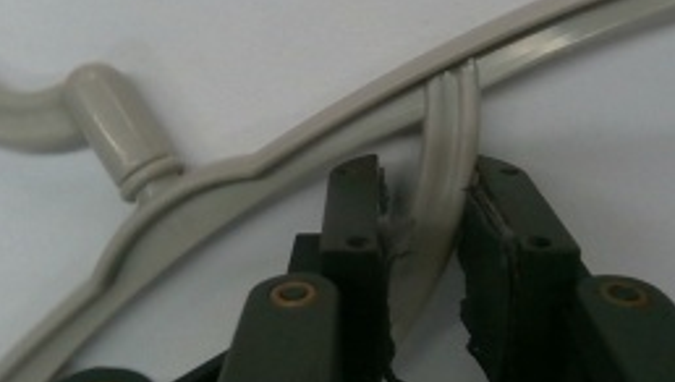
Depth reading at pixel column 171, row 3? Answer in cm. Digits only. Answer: 11.9
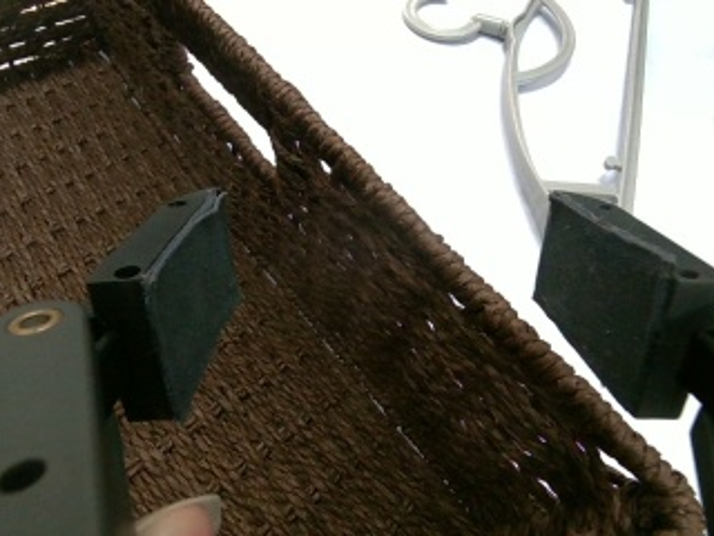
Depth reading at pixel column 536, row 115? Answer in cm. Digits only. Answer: 33.4
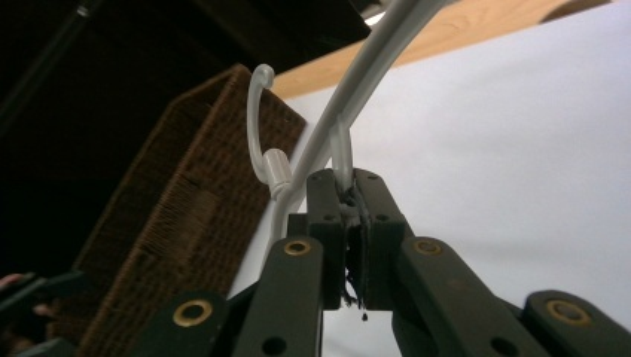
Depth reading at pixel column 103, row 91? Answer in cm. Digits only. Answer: 118.9
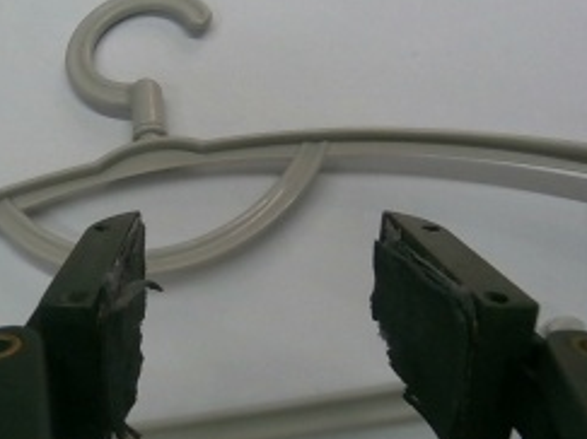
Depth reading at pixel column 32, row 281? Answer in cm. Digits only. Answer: 17.4
